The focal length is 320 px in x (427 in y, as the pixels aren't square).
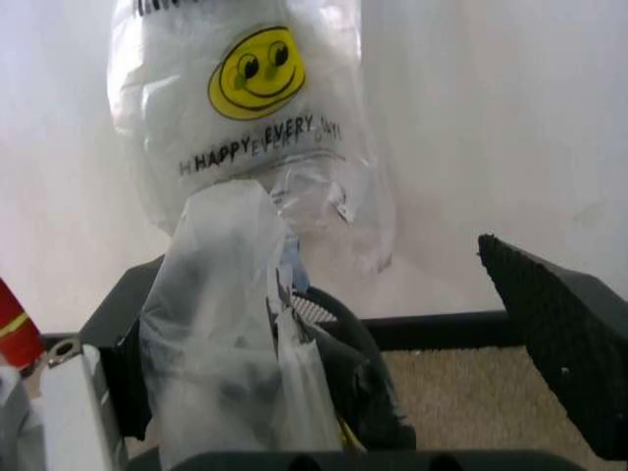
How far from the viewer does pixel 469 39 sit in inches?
12.66

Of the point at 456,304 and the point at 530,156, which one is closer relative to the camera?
the point at 530,156

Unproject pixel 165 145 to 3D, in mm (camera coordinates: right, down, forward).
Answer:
(-166, -80, 363)

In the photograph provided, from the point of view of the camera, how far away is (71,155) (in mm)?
525

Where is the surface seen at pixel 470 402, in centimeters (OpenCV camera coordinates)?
(21.9, 16.7, 42.9)

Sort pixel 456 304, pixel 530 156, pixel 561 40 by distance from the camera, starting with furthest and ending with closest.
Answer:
pixel 456 304, pixel 530 156, pixel 561 40

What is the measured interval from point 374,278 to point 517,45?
274 millimetres

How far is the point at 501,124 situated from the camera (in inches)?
13.64

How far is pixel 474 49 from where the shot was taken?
0.32 m

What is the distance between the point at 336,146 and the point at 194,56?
0.17m

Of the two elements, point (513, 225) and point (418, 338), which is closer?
point (513, 225)

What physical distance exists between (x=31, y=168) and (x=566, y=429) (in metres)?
0.87

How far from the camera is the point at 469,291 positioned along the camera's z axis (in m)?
0.45

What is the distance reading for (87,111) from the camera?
0.48 metres

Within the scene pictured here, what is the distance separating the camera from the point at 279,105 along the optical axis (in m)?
0.37

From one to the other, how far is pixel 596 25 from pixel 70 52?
2.052ft

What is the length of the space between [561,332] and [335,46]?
0.750 ft

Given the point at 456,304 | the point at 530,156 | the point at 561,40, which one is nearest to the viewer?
the point at 561,40

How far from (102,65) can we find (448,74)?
45.3 centimetres

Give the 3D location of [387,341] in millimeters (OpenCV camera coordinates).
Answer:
(125, 124, 513)

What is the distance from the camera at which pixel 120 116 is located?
347mm

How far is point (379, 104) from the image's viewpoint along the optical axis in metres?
0.37
